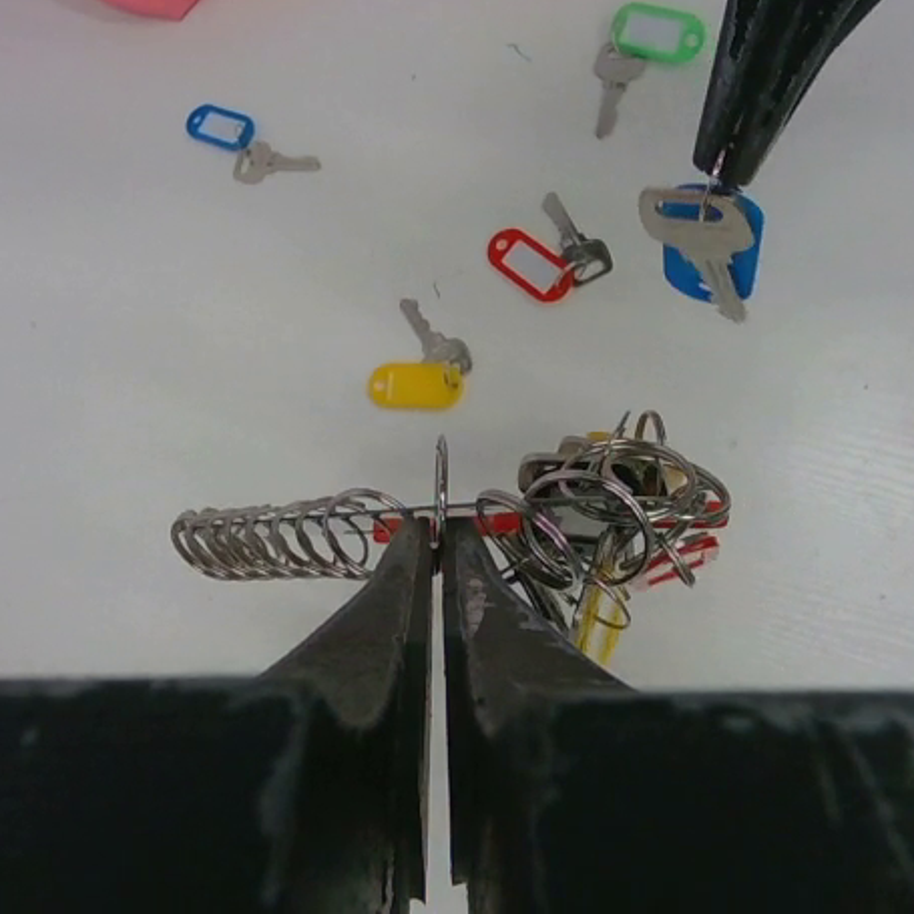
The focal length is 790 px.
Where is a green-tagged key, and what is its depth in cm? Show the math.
Position in the image: (649, 31)
Edge pixels: (612, 25), (704, 41)
Apparent span = sqrt((704 - 612)**2 + (41 - 25)**2) = 93 px
Real span ~ 4.6 cm
Distance = focal length * real span / apparent span = 790 * 4.6 / 93 = 39.1 cm
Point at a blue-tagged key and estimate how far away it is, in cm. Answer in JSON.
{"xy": [712, 256], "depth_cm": 17.7}
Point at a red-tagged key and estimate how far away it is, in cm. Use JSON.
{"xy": [515, 256], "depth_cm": 38.4}
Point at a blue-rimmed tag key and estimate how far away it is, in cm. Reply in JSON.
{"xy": [225, 129], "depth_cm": 44.8}
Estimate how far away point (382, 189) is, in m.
0.414
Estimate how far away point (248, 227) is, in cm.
43.2
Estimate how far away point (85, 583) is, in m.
0.411
